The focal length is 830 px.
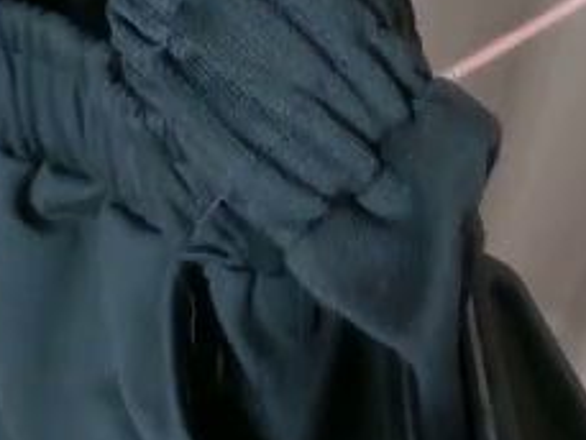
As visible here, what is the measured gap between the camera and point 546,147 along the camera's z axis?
95.0cm

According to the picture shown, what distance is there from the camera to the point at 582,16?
2.620 ft

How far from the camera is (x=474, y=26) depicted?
3.153 feet

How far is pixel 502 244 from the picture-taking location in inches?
43.31

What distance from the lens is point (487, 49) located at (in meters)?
0.965

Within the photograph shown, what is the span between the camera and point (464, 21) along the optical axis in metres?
0.956
